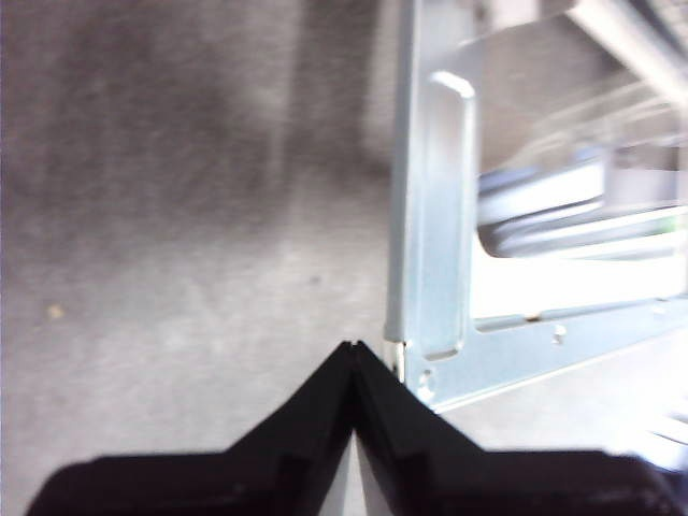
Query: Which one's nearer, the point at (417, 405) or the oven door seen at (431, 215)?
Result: The closer one is the point at (417, 405).
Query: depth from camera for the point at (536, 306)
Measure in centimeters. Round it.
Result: Roughly 21 centimeters from the viewpoint.
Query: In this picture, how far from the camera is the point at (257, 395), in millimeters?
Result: Close to 182 millimeters.
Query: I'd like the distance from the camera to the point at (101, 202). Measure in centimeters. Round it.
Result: It's 13 centimeters away.
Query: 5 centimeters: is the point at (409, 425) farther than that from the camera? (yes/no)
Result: Yes.
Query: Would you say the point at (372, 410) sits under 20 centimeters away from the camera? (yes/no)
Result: Yes.
